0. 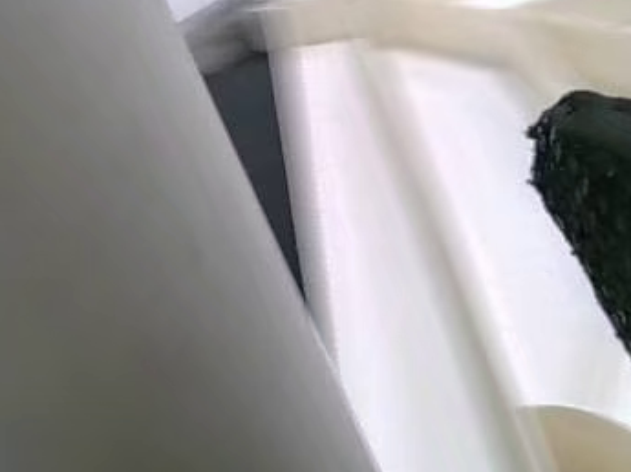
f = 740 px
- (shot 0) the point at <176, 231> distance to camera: 3 inches
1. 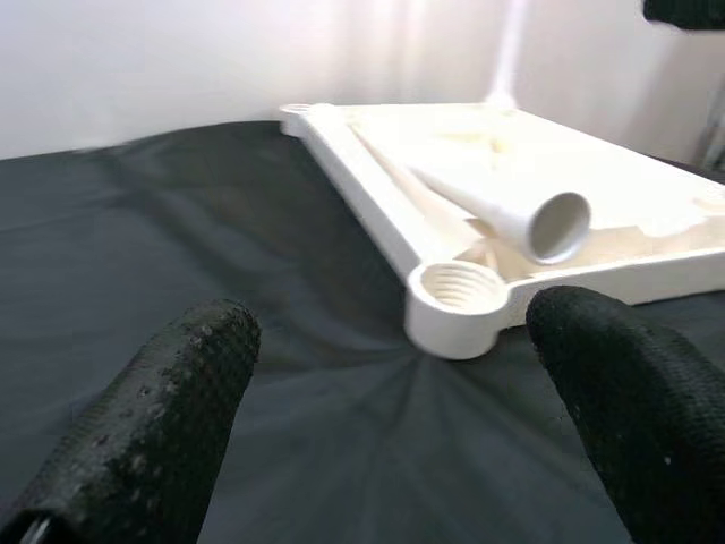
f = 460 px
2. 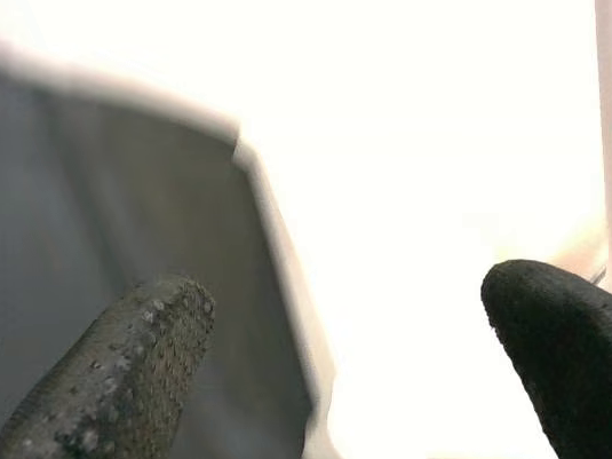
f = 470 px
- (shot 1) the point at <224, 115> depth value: 23 inches
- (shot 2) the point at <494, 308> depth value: 4 inches
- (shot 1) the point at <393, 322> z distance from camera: 11 inches
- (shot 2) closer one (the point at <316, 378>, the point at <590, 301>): the point at <590, 301>
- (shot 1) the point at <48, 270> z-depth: 12 inches
